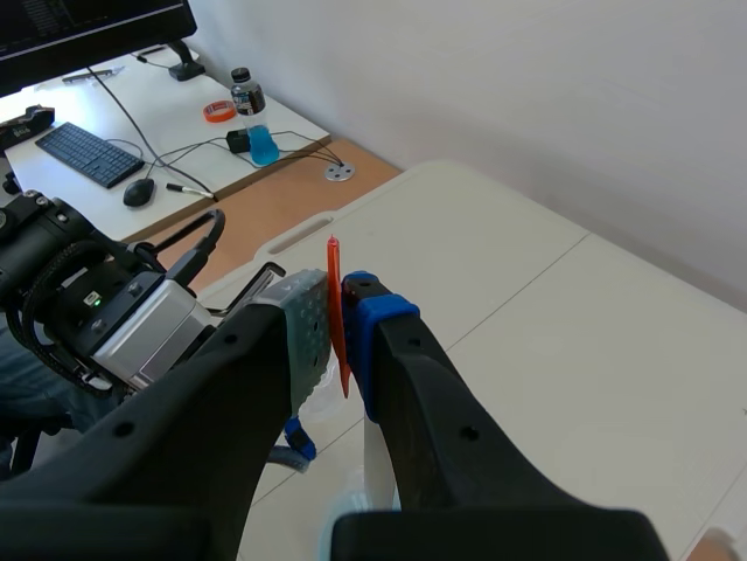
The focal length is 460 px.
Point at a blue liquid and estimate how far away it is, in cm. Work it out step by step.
Location: (263, 149)
Edges: (252, 128), (269, 162)
Apparent size = sqrt((269 - 252)^2 + (162 - 128)^2) = 38 px
Actual size ≈ 9.1 cm
Distance from the camera = focal length * actual size / apparent size = 460 * 9.1 / 38 = 110.2 cm
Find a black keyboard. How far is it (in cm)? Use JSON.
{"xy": [78, 149], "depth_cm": 125.0}
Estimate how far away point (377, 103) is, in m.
1.012
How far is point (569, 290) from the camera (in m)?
0.526
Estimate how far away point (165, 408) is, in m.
0.068
